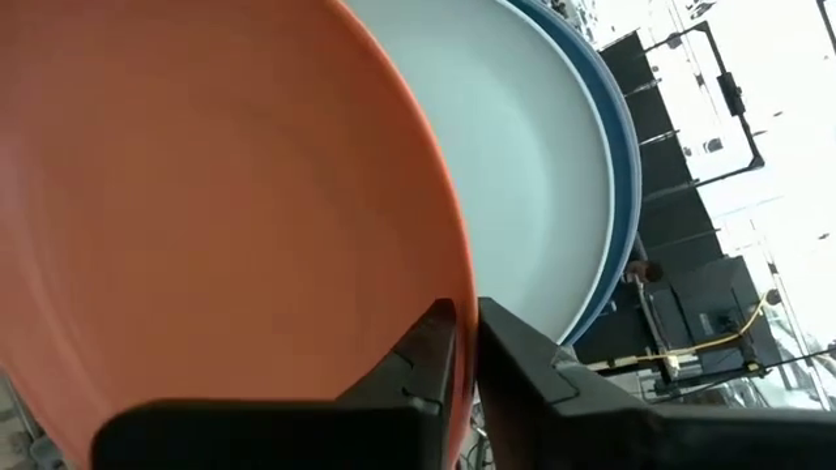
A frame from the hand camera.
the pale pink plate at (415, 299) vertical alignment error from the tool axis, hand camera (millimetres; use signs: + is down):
not in the image
orange plate position in the image:
(209, 235)
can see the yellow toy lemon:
no
can see the dark blue plate:
yes
